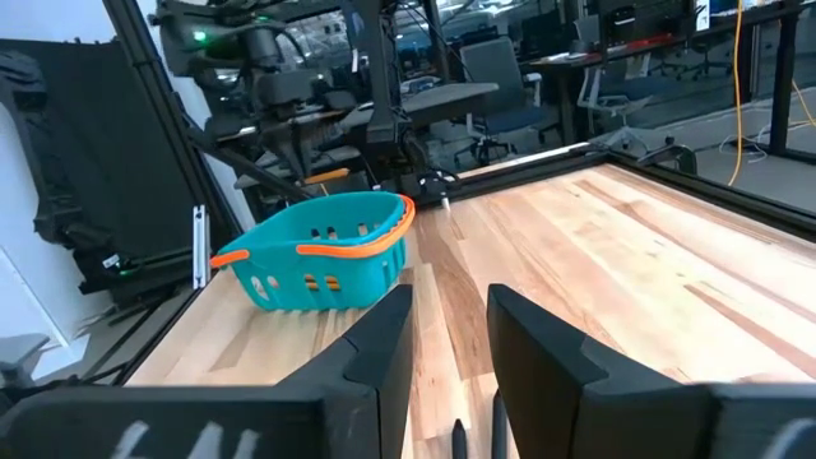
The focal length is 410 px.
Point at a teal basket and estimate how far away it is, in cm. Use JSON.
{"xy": [319, 259], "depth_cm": 46.0}
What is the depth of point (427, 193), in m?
0.77
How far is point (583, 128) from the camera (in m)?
3.33
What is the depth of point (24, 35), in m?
2.07
